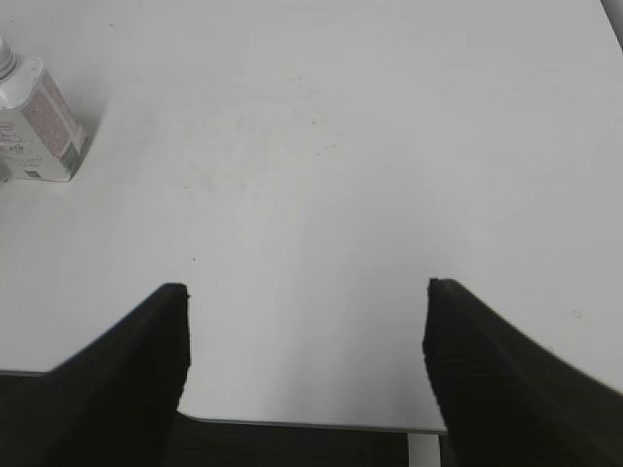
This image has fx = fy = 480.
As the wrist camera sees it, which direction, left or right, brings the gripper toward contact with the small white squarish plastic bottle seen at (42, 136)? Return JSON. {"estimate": "left"}
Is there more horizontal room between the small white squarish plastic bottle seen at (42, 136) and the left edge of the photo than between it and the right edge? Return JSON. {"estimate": "no"}
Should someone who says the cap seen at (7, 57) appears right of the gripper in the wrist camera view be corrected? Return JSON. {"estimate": "yes"}
